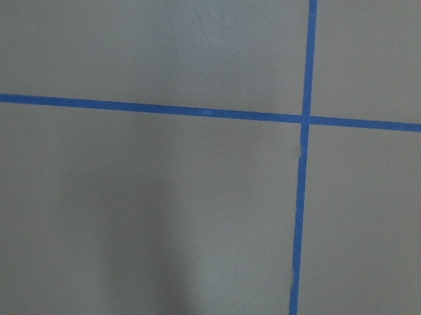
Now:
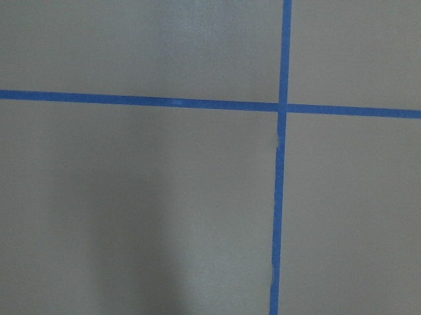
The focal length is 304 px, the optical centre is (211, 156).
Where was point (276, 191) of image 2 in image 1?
[298, 198]
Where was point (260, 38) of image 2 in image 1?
[285, 54]
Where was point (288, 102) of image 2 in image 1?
[311, 114]
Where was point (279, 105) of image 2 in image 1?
[302, 117]
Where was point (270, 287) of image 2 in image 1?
[289, 290]
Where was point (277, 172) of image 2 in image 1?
[299, 181]
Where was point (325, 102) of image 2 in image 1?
[345, 115]
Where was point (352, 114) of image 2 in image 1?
[371, 127]
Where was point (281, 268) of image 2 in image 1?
[300, 272]
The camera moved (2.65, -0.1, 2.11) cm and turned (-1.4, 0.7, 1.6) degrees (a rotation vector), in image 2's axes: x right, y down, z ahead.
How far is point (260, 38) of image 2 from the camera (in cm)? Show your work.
Same point in image 1: (285, 54)
Lens distortion: small
Without the rotation = (285, 54) rotated by (1.4, -0.7, -1.6) degrees = (279, 44)
Parallax in x = 279 - 260 = 19 px
Pixels from centre = 279 - 211 = 68 px
Depth = (focal length * move right - pixels from centre * move ahead) / parallax = (304 * 2.65 - 68 * 2.11) / 19 = (805.6 - 143.48) / 19 = 662.12 / 19 = 34.8 cm
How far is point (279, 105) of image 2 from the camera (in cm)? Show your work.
Same point in image 1: (302, 117)
Lens distortion: small
Without the rotation = (302, 117) rotated by (1.4, -0.7, -1.6) degrees = (297, 107)
Parallax in x = 297 - 279 = 18 px
Pixels from centre = 297 - 211 = 86 px
Depth = (focal length * move right - pixels from centre * move ahead) / parallax = (304 * 2.65 - 86 * 2.11) / 18 = (805.6 - 181.46) / 18 = 624.14 / 18 = 34.7 cm
